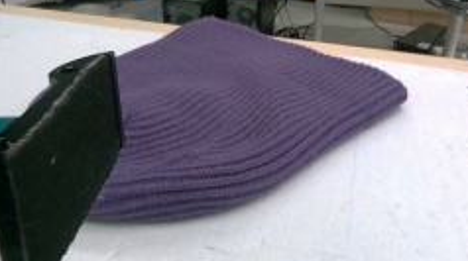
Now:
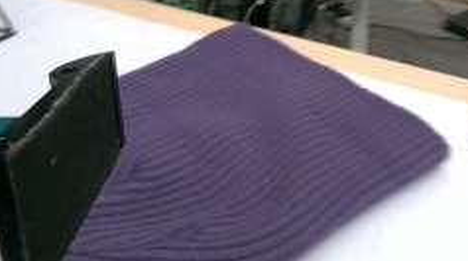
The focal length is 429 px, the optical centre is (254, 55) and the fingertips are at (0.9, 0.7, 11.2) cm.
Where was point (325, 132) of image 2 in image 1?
[297, 86]
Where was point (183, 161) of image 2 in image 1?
[171, 114]
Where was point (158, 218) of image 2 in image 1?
[154, 157]
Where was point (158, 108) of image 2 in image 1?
[141, 82]
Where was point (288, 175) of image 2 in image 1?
[268, 115]
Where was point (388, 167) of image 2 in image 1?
[356, 105]
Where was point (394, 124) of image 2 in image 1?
[357, 76]
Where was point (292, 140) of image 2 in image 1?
[268, 91]
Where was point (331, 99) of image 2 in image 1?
[299, 63]
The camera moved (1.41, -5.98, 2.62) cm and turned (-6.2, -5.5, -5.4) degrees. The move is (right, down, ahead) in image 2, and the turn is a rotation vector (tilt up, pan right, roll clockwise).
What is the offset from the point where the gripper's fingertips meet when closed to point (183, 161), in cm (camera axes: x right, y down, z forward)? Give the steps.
Same point in image 1: (171, 114)
Lens distortion: small
Without the rotation = (171, 114) rotated by (6.2, 5.5, 5.4) degrees = (211, 61)
Parallax in y = 61 - 161 = -100 px
Pixels from centre = 61 - 55 = 6 px
Depth = (focal length * move down - pixels from centre * move ahead) / parallax = (429 * (-5.98) - 6 * 2.62) / (-100) = (-2565.42 - 15.72) / (-100) = -2581.14 / (-100) = 25.8 cm
Right of the camera = (x - centre x) * depth / focal length = (183 - 254) * 25.8 / 429 = -4.3 cm
Down from the camera = (y - centre y) * depth / focal length = (161 - 55) * 25.8 / 429 = 6.4 cm
Offset = (right, down, depth) - fingertips = (-4.3, 6.4, 25.8) - (0.9, 0.7, 11.2) = (-5.2, 5.7, 14.6) cm
Would closing now pinch that exact spot? no
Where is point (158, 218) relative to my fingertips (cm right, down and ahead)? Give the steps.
Same point in image 1: (154, 157)
Lens distortion: small
Without the rotation = (154, 157) rotated by (6.2, 5.5, 5.4) degrees = (191, 100)
Parallax in y = 100 - 218 = -118 px
Pixels from centre = 100 - 55 = 45 px
Depth = (focal length * move down - pixels from centre * move ahead) / parallax = (429 * (-5.98) - 45 * 2.62) / (-118) = (-2565.42 - 117.9) / (-118) = -2683.32 / (-118) = 22.7 cm
Right of the camera = (x - centre x) * depth / focal length = (158 - 254) * 22.7 / 429 = -5.1 cm
Down from the camera = (y - centre y) * depth / focal length = (218 - 55) * 22.7 / 429 = 8.6 cm
Offset = (right, down, depth) - fingertips = (-5.1, 8.6, 22.7) - (0.9, 0.7, 11.2) = (-6.0, 7.9, 11.5) cm
Would closing now pinch that exact spot? no
